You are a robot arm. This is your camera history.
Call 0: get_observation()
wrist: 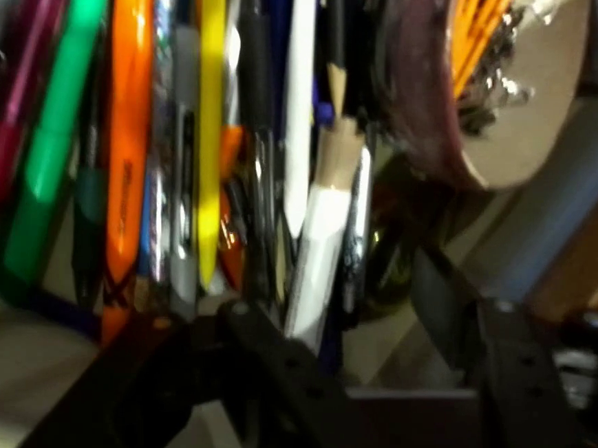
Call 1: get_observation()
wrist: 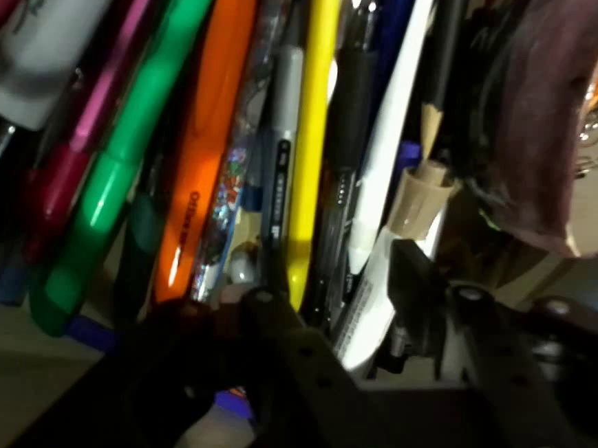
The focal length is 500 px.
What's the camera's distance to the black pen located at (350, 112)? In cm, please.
Approximately 15.6 centimeters.
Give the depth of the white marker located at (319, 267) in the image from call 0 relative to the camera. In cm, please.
Approximately 21.2 centimeters.
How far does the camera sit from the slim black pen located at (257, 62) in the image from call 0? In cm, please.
Approximately 16.8 centimeters.
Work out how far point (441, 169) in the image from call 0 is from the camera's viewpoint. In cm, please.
Approximately 18.8 centimeters.
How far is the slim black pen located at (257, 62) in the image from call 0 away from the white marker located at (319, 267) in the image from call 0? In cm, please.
Approximately 8.7 centimeters.
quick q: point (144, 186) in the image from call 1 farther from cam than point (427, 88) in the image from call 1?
No.
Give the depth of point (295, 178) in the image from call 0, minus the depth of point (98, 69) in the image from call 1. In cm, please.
7.6 centimeters.
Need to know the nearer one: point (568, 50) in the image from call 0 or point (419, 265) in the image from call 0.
Point (419, 265) in the image from call 0.
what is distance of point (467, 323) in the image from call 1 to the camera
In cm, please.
Approximately 12.4 centimeters.
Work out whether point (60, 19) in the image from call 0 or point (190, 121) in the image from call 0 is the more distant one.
Point (190, 121) in the image from call 0.
